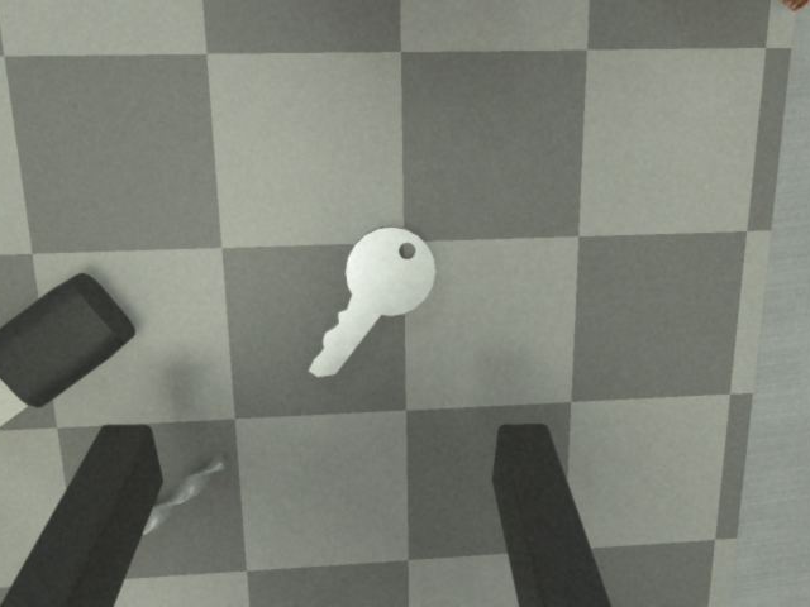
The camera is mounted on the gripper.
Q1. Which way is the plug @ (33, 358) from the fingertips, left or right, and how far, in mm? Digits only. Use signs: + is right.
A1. -64

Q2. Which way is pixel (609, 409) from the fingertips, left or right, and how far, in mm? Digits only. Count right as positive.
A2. +70

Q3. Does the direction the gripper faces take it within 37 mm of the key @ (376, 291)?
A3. yes

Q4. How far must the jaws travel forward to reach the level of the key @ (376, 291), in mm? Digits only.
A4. 35

